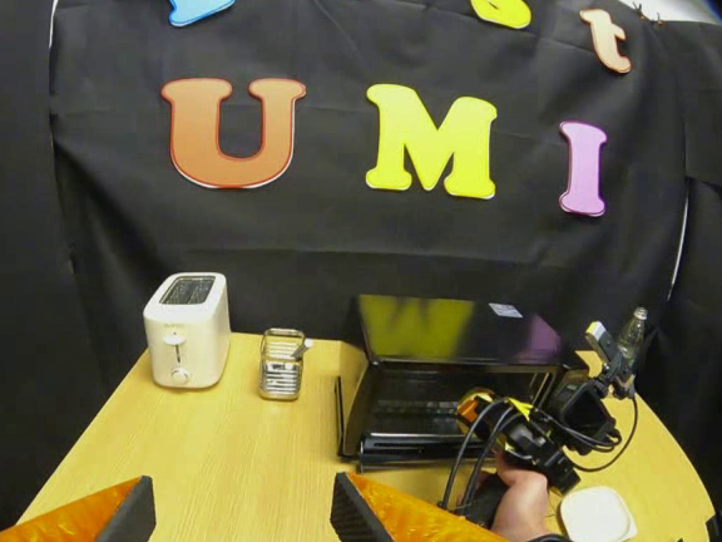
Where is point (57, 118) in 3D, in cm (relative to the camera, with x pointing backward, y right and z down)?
(-60.8, -59.9, -39.7)

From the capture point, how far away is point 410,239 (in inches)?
35.72

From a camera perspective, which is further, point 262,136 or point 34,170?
point 262,136

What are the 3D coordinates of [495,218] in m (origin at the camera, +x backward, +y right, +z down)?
(-0.929, 0.331, -0.145)

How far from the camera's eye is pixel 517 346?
0.50 meters

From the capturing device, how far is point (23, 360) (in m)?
0.56

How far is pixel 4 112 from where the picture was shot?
46.4 centimetres

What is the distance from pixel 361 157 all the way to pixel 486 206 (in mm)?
321

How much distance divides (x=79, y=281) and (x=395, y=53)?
934 millimetres

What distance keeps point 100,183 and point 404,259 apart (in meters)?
0.69

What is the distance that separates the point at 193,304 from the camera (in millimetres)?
572

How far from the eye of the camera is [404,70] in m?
0.81

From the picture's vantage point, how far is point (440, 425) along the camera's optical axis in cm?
52.2

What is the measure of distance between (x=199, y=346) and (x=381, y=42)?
81.8 cm

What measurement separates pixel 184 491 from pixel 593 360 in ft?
3.03

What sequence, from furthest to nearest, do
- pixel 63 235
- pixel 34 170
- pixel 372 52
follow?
pixel 372 52 → pixel 63 235 → pixel 34 170

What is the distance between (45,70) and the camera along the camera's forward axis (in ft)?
1.76

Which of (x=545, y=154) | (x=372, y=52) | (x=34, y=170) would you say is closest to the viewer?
(x=34, y=170)

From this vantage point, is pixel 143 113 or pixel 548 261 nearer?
pixel 143 113

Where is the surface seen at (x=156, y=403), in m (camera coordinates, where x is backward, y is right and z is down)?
(-0.525, -0.308, 0.231)

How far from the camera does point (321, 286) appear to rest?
888 millimetres

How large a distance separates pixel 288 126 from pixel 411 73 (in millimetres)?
322
